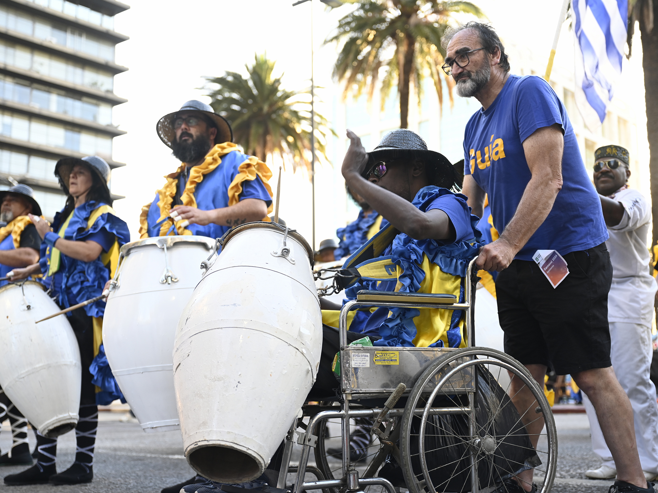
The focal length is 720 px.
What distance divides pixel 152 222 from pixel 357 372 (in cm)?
237

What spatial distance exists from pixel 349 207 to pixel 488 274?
2065 inches

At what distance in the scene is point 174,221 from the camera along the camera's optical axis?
431 centimetres

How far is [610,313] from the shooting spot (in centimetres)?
458

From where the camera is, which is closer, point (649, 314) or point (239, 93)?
point (649, 314)

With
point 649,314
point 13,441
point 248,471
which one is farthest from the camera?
point 13,441

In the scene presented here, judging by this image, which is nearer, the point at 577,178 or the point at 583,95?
the point at 577,178

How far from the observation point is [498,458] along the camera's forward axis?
2.93 meters

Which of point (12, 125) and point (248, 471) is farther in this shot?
point (12, 125)

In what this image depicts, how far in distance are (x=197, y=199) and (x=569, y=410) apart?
12.2m

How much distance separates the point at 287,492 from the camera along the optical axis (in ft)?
8.22

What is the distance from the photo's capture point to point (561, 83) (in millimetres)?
41507

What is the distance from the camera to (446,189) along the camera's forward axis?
3229 millimetres

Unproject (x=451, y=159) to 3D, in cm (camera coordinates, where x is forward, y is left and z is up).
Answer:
(4917, -839, 601)

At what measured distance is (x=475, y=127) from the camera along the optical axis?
366 cm

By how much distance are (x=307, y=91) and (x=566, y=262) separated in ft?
74.4

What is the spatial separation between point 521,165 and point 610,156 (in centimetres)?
189

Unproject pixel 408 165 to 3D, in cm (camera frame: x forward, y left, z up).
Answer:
(342, -38, 39)

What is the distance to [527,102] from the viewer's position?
128 inches

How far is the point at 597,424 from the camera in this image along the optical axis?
4.69 m

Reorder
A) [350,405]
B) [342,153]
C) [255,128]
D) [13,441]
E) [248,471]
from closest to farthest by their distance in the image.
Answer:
[248,471] → [350,405] → [13,441] → [255,128] → [342,153]

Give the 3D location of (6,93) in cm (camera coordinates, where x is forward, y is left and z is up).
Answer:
(5987, 2674, 1274)

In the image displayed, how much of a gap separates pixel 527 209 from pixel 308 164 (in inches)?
927
